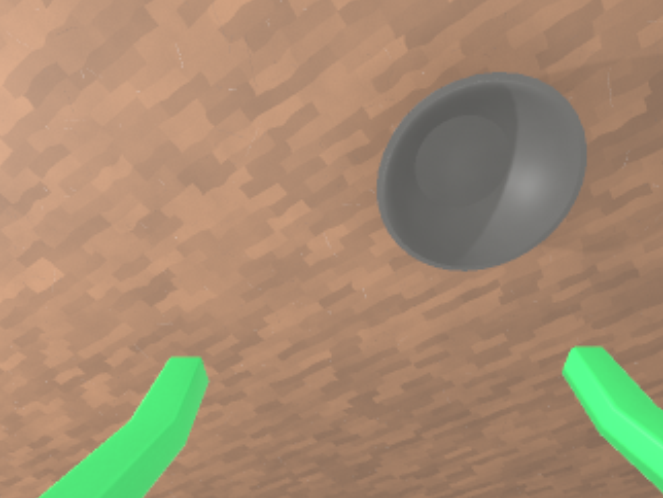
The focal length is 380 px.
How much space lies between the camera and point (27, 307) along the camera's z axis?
287 millimetres

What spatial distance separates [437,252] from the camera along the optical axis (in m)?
0.217

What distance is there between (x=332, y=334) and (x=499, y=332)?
12.7 cm

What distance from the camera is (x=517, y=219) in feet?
0.700

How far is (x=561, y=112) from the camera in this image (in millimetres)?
171

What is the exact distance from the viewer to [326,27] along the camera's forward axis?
0.620ft

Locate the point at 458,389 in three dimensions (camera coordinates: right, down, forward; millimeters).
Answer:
(110, 121, 316)

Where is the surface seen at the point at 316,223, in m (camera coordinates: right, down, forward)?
(-0.008, -0.016, 0.243)

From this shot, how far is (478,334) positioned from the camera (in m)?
0.284

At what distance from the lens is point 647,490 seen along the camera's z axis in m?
0.387

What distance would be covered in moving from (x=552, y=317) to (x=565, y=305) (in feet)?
0.043

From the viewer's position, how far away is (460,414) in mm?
333
